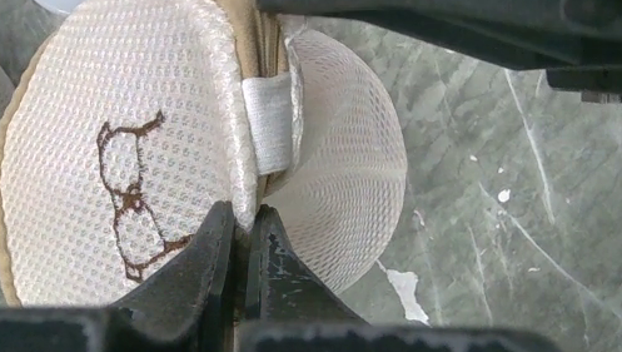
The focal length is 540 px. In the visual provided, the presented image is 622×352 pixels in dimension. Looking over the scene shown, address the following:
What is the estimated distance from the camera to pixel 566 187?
0.334 meters

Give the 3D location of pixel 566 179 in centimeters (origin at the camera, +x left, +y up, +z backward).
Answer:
(-15.2, -0.2, -33.4)

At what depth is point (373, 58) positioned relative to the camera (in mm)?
332

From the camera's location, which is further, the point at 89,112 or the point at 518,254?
the point at 518,254

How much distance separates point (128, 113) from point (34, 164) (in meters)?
0.059

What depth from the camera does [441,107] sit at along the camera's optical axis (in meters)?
0.333

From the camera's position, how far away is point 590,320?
332 millimetres

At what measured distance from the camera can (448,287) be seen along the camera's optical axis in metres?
0.330

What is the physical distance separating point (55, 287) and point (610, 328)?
0.306 m

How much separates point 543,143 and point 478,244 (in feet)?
0.239

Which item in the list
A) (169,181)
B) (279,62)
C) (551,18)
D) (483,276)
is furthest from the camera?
(483,276)

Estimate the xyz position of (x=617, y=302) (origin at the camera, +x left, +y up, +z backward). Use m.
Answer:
(-0.180, -0.074, -0.333)

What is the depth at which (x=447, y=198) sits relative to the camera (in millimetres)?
331

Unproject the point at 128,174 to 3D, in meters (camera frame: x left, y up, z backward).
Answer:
(0.060, 0.001, -0.174)

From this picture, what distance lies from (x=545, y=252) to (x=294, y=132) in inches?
9.83

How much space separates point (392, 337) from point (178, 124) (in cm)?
13.3

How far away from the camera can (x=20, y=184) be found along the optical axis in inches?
8.15

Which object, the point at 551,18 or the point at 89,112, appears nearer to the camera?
the point at 551,18

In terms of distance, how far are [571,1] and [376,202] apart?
0.491 feet

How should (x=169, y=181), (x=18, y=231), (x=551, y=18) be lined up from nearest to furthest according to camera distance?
1. (x=551, y=18)
2. (x=169, y=181)
3. (x=18, y=231)

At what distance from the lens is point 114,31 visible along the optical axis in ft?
0.548

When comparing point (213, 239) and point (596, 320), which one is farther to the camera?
point (596, 320)

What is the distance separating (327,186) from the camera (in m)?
0.205
